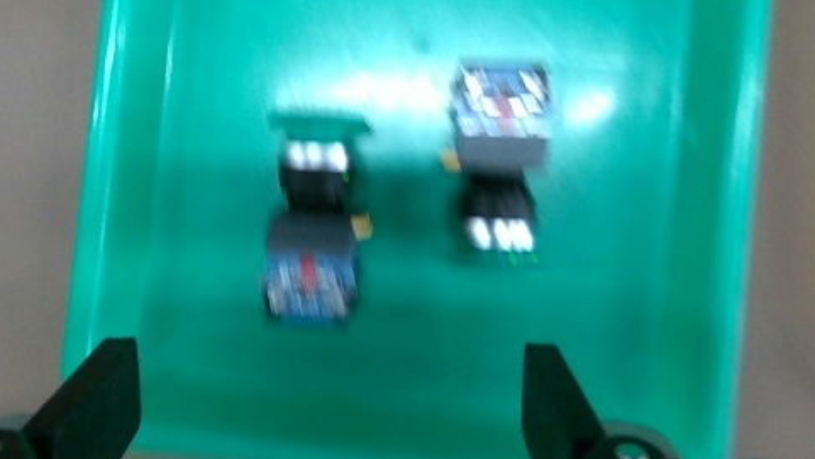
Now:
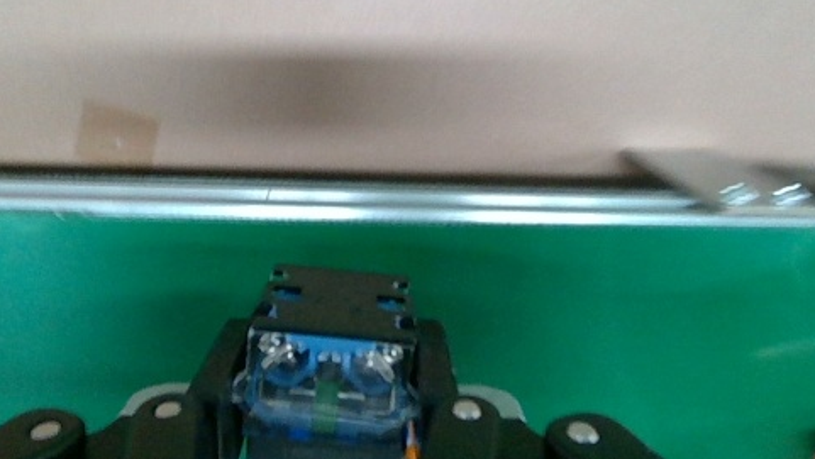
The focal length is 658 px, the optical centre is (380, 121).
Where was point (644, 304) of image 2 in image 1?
out of view
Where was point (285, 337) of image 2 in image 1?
out of view
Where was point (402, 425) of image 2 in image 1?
moved
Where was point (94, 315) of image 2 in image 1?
out of view
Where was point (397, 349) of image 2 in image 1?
moved
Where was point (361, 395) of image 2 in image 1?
out of view
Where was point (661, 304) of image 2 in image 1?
out of view
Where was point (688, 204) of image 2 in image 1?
out of view
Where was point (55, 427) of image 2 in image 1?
on the gripper
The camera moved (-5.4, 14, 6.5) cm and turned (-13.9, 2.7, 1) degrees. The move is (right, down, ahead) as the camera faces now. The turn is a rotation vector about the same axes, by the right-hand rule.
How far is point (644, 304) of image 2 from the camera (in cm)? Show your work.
Same point in image 1: out of view, so can't triangulate
Depth by eye ≈ 18.3 cm
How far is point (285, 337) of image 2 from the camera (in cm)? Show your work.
Same point in image 1: out of view, so can't triangulate
Depth by eye ≈ 12.8 cm
